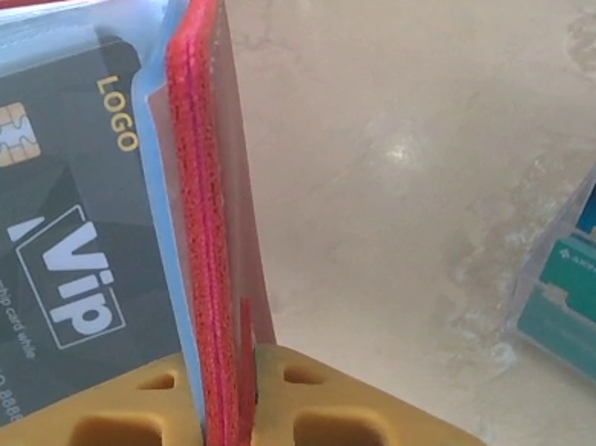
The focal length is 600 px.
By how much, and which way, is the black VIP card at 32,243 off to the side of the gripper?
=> 3.9cm to the left
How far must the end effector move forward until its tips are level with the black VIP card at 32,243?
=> About 2.9cm
